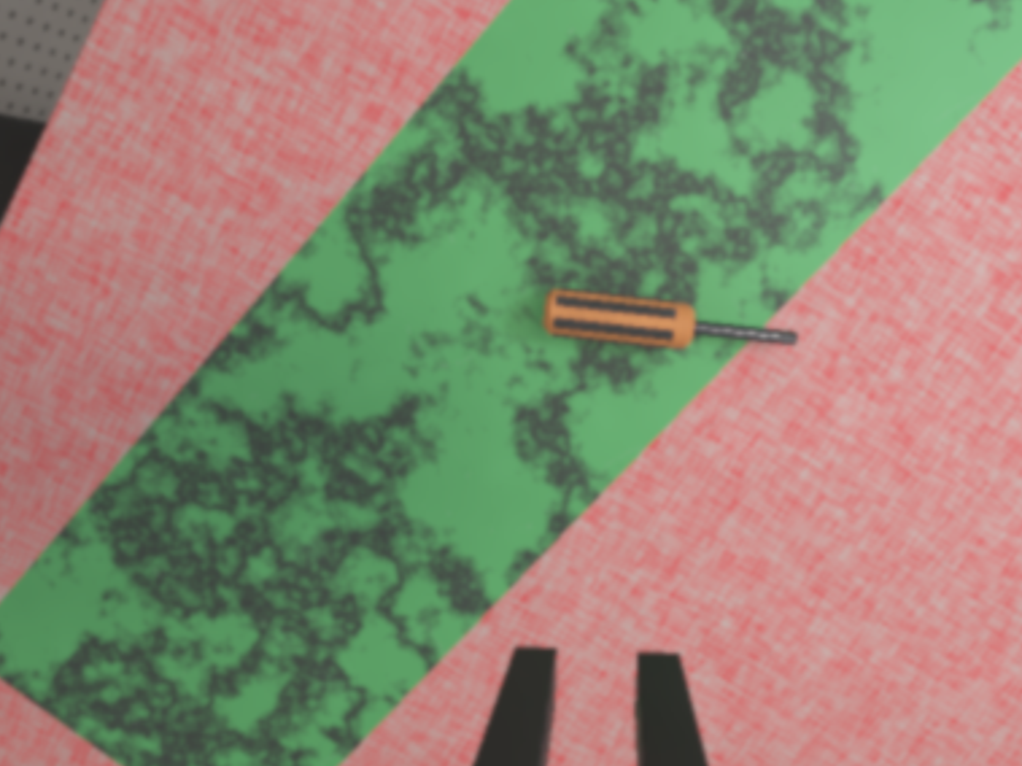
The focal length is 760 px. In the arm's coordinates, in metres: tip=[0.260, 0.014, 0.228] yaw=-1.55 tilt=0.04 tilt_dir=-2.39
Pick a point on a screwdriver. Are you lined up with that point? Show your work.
Screwdriver: pixel (640, 322)
Going straight down, the gripper lands at: (597, 356)
Gap right in the picture: about 0.020 m
Gap up in the picture: about 0.022 m
Picture right, in the arm's axes = (cos(yaw), sin(yaw)) = (cos(-1.55), sin(-1.55)) = (0.021, -1.000)
Picture up, in the arm's axes = (-sin(yaw), cos(yaw)) = (1.000, 0.021)
Move = gap right * picture right + gap up * picture up = 0.020 * (0.021, -1.000) + 0.022 * (1.000, 0.021) = (0.022, -0.020) m
New position = tip + move = (0.260, 0.014) + (0.022, -0.020) = (0.282, -0.006) m
Length of the move = sqrt(0.022^2 + (-0.020)^2) = 0.030 m
Lined up (within 0.02 m)? 0.030 >= 0.02, so no
